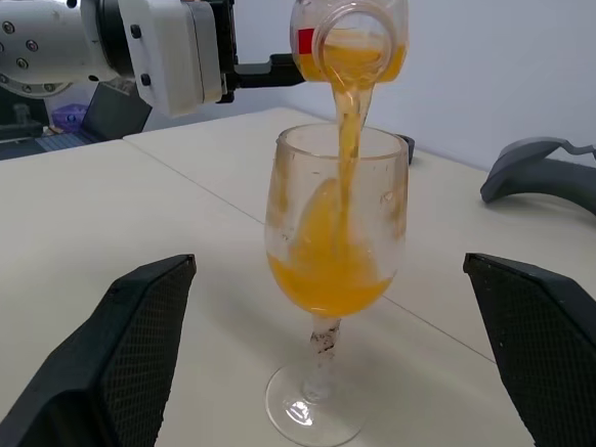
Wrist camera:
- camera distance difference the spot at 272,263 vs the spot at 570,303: 13cm
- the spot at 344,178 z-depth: 17cm
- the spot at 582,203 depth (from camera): 53cm
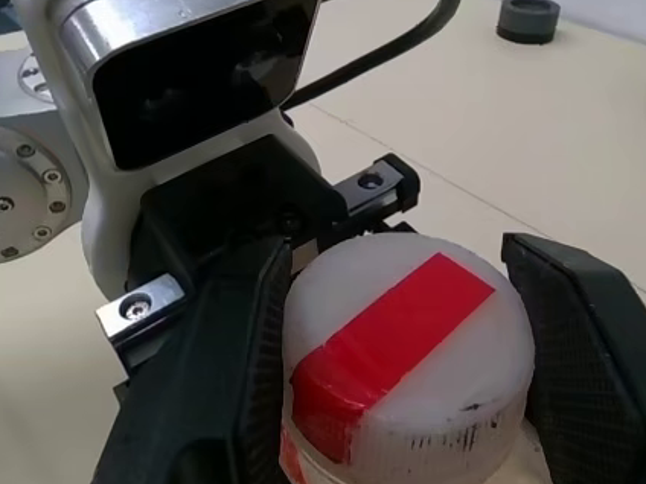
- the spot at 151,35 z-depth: 9cm
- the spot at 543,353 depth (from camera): 8cm
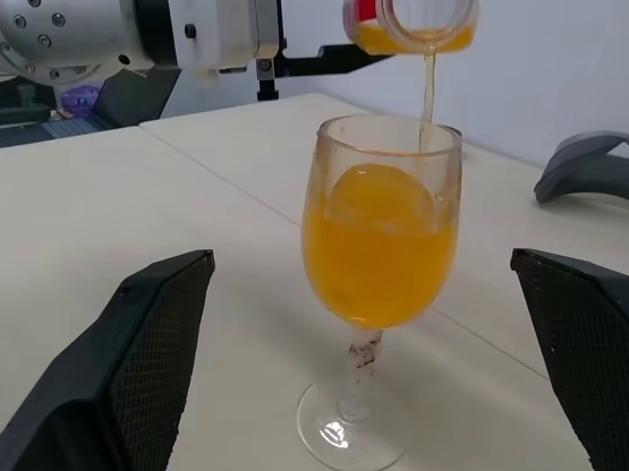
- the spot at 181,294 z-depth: 8cm
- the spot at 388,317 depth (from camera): 20cm
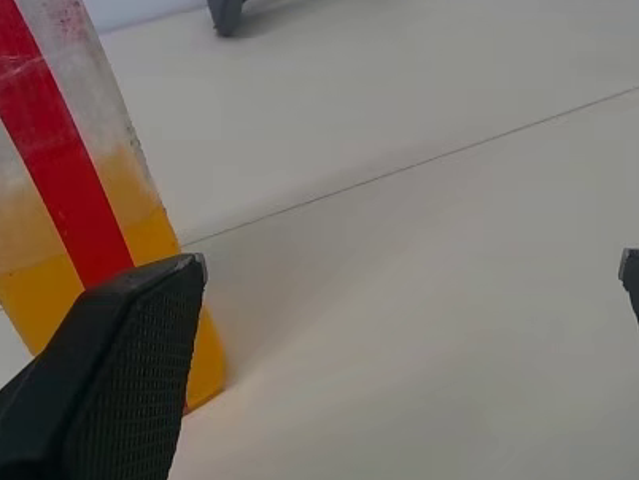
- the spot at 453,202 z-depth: 25cm
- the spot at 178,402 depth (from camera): 9cm
